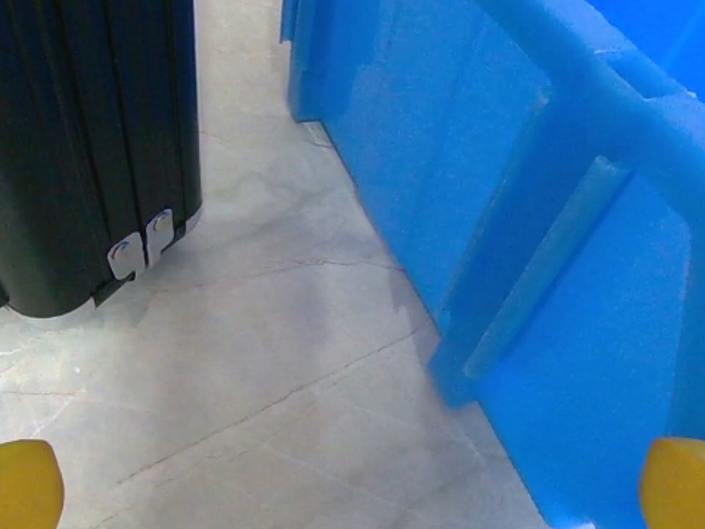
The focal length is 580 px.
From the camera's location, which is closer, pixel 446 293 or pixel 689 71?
pixel 446 293

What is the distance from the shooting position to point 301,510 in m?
0.150

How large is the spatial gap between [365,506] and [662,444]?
86 millimetres

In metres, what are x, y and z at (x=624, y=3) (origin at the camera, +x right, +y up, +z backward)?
(0.117, 0.112, -0.246)

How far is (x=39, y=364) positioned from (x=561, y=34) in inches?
6.14

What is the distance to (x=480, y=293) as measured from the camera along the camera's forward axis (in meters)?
0.142

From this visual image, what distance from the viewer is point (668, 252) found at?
91mm

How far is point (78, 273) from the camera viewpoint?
0.144 metres

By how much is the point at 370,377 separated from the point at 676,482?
0.102 meters

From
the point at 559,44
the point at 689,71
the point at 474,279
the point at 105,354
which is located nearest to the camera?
the point at 559,44

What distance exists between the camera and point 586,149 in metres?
0.100

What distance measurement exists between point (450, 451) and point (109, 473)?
9.3 centimetres

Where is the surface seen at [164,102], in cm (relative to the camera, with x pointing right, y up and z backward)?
(-4.5, 3.9, -13.8)

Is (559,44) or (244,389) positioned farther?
(244,389)

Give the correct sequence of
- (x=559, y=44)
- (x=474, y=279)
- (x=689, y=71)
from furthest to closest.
(x=689, y=71), (x=474, y=279), (x=559, y=44)

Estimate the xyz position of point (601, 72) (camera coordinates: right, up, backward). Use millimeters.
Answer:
(41, 31, -94)

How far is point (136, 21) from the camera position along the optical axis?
11.6 centimetres

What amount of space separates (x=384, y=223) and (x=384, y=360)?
0.051 m

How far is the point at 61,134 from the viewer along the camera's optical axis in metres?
0.116

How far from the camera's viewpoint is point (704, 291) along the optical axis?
85 millimetres

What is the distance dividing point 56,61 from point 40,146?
0.059 feet

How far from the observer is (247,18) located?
0.296 metres

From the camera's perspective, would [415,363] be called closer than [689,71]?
Yes
